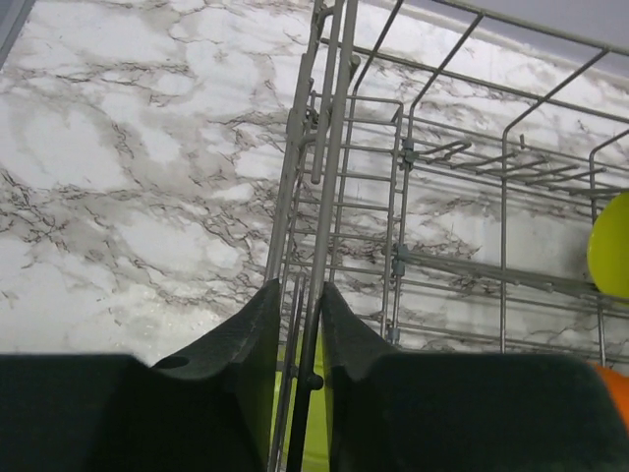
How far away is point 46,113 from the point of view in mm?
367

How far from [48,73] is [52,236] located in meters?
0.169

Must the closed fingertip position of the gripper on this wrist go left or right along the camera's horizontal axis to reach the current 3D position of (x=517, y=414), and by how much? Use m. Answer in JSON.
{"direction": "right", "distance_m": 0.023}

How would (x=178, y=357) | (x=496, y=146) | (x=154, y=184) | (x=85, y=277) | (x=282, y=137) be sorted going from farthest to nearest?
(x=496, y=146) → (x=282, y=137) → (x=154, y=184) → (x=85, y=277) → (x=178, y=357)

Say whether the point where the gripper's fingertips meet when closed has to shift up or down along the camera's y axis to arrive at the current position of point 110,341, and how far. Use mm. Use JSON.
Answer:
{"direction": "down", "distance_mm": 68}

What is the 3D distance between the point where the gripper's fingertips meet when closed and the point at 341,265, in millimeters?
237

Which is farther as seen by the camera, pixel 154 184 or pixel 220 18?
pixel 220 18

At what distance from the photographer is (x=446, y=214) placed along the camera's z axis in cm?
42.2

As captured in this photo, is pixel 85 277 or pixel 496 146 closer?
pixel 85 277

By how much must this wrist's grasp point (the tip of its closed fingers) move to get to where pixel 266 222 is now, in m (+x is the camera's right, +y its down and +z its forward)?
(-0.043, -0.037, 0.232)

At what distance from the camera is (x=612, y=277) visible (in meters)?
0.376

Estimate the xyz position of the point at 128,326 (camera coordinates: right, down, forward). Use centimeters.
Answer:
(-16.5, 7.5, 33.3)

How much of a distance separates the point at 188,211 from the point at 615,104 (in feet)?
1.868

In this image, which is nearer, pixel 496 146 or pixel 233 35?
pixel 233 35

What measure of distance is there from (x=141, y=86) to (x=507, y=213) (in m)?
0.421

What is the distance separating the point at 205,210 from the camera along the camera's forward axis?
37.2cm

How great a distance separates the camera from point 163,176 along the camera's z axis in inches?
14.69

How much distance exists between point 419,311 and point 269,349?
0.313m

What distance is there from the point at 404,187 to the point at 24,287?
37.0 centimetres

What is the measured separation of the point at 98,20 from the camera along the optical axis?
403 millimetres

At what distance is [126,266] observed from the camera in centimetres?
34.5

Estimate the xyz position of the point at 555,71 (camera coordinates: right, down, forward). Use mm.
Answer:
(319, -227, 511)

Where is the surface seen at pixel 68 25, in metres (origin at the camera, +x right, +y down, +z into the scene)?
(-0.259, -0.224, 0.395)

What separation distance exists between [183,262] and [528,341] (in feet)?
1.177

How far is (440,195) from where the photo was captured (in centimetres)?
42.7

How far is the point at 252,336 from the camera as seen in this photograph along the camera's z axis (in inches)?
3.56

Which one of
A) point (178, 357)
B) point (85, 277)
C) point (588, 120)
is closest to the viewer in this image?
point (178, 357)
